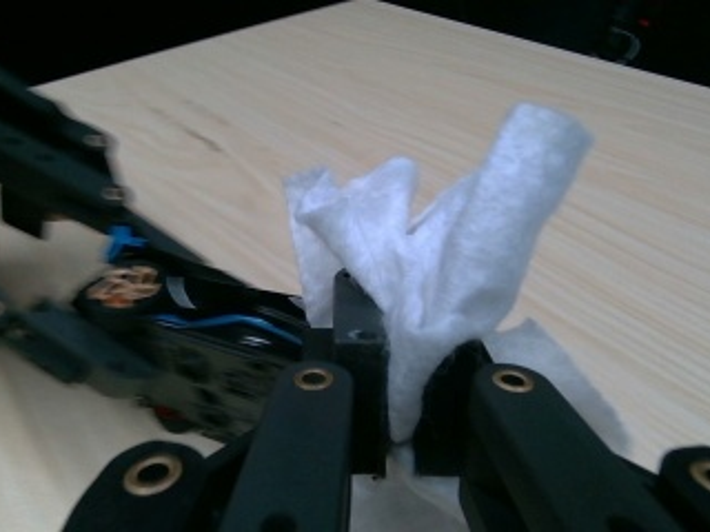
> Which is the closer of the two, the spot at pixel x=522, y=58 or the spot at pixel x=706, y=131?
The spot at pixel x=706, y=131
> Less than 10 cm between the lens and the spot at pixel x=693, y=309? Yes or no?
No
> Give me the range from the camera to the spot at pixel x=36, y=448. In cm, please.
Approximately 16.1 cm
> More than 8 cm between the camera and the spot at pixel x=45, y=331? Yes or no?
Yes
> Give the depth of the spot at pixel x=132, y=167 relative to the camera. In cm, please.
Approximately 29.6 cm
